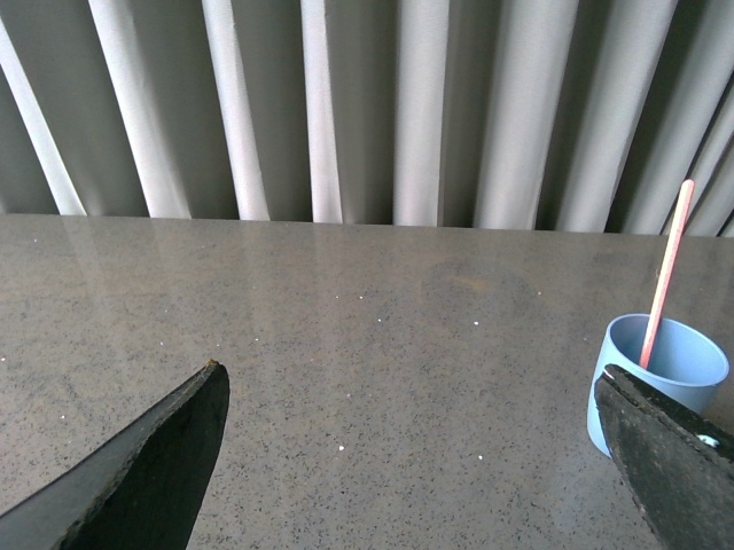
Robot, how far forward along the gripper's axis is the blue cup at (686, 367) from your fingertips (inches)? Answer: 7.5
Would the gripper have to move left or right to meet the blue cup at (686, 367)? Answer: right
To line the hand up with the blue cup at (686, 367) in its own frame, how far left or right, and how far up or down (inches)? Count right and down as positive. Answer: (9.4, 6.4)
